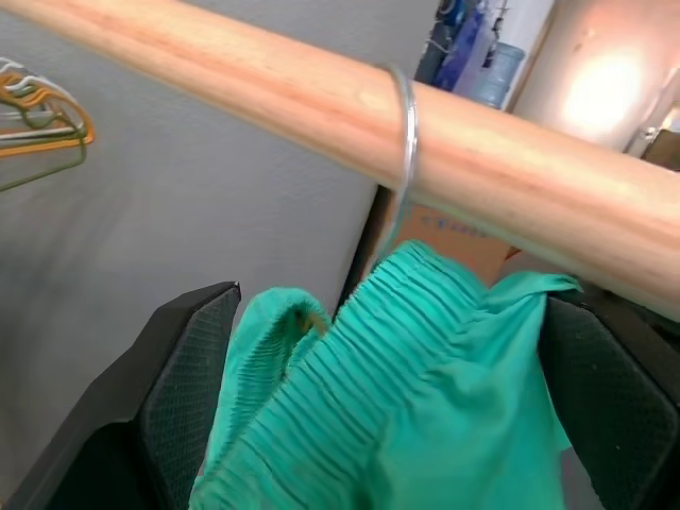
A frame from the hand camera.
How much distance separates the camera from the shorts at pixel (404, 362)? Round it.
9 cm

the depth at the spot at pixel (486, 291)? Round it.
10 cm

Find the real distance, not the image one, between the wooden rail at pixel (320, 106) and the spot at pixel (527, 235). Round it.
6 cm

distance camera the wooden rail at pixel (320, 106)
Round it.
10 cm

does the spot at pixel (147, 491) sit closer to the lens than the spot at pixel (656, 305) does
yes

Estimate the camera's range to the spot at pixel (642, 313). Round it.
9 cm

